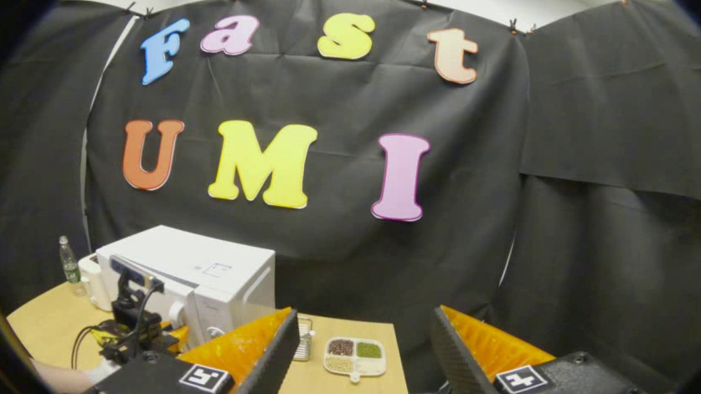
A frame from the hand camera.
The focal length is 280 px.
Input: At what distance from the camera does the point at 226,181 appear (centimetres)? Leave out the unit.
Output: 87.0
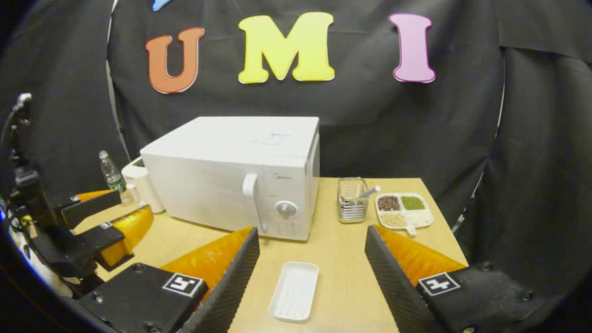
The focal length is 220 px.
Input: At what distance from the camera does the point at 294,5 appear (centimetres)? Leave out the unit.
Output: 60.0
